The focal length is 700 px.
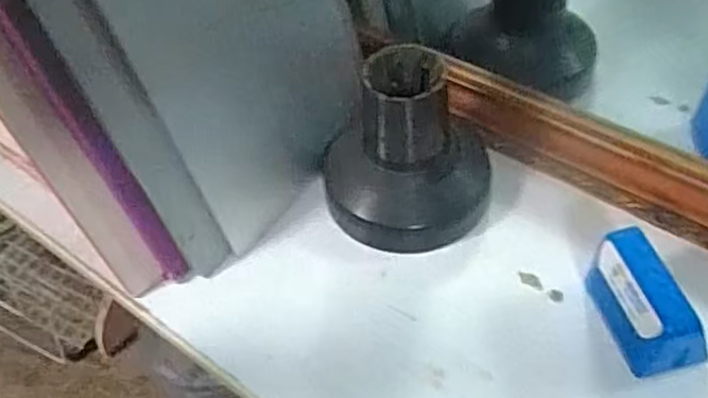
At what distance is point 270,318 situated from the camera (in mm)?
592

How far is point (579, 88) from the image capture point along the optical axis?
0.731m

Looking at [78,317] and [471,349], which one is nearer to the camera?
[471,349]

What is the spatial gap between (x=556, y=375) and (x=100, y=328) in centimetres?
108.3

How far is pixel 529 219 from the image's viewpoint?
2.081ft

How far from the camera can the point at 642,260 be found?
51.8 centimetres

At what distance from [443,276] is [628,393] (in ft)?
0.554

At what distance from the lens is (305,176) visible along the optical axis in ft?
2.181

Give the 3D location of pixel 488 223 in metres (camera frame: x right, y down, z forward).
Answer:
(0.121, 0.022, 0.635)

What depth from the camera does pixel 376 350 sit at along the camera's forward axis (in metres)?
0.564

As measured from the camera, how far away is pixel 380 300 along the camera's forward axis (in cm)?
59.5

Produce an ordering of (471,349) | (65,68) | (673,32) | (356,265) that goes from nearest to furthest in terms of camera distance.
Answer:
(65,68)
(471,349)
(356,265)
(673,32)

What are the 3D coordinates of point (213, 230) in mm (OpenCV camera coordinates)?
(-125, 28, 625)

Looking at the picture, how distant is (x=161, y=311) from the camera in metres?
0.598

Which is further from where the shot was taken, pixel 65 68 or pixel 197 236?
pixel 197 236

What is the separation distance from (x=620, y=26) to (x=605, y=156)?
274 millimetres

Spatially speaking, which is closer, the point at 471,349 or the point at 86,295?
the point at 471,349

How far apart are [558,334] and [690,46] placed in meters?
0.406

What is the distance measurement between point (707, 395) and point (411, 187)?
10.76 inches

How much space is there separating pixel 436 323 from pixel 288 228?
0.163 metres

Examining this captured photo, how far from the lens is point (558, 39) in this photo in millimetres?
710

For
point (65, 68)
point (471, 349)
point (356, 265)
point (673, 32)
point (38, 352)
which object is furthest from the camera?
point (38, 352)

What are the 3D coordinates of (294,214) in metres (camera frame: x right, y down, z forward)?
(-0.055, 0.015, 0.650)
